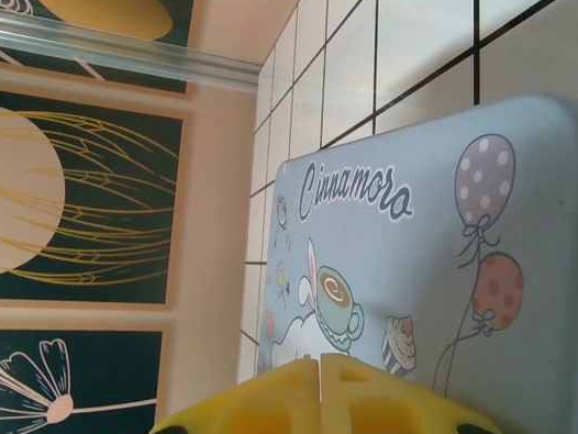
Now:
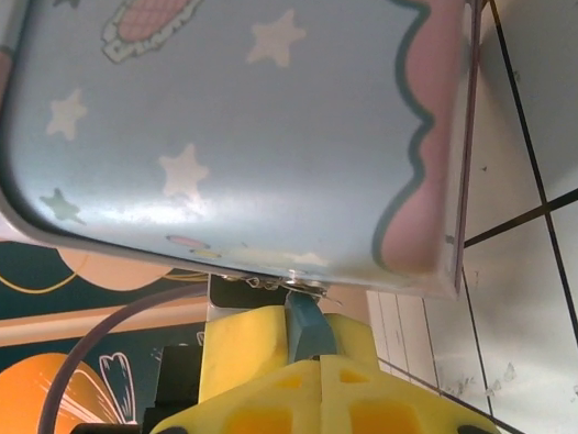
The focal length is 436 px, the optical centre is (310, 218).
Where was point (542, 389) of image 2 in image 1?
out of view
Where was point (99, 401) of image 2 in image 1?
out of view
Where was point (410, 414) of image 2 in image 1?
on the gripper
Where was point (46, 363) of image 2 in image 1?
out of view
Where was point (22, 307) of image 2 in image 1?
out of view
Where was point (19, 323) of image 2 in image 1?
out of view
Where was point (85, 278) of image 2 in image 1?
out of view
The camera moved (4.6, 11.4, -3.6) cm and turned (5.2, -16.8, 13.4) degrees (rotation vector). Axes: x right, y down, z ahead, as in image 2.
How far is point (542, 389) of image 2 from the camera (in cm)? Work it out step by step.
Same point in image 1: out of view, so can't triangulate
Depth ≈ 18.7 cm
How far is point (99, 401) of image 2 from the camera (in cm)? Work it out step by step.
Same point in image 1: out of view, so can't triangulate
Depth ≈ 70.3 cm
